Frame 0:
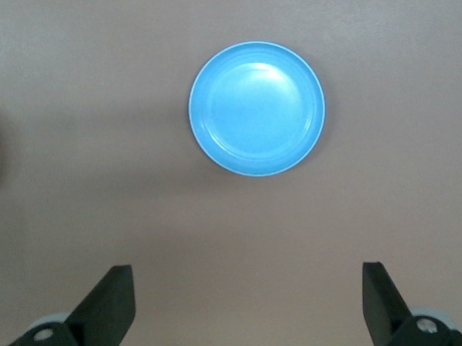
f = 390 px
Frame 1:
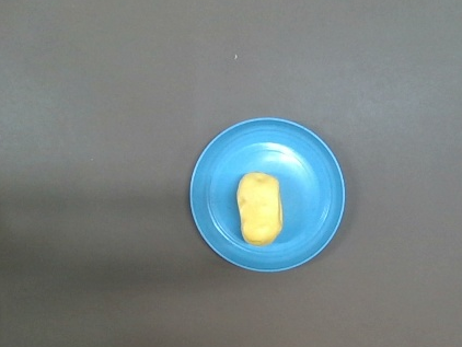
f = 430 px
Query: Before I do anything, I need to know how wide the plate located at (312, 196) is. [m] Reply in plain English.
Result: I'd put it at 0.198 m.
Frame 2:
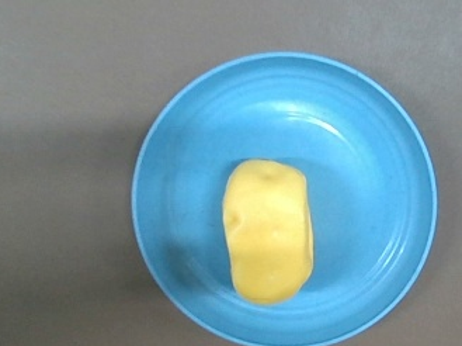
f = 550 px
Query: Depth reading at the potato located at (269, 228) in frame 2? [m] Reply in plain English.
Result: 0.326 m or so.
